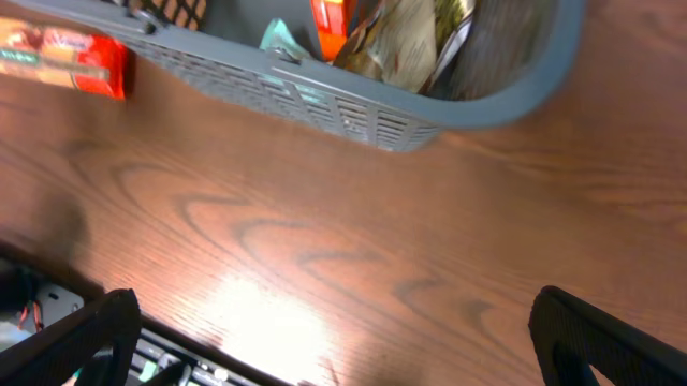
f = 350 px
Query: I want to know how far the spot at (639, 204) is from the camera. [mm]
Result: 457mm
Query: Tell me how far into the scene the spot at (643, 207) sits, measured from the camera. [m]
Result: 0.456m
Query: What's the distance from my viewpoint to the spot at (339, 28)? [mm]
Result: 376mm
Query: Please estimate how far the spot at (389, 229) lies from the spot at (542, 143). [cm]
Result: 24.3cm
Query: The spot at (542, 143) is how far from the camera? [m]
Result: 0.477m
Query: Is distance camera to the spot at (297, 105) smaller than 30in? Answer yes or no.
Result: yes
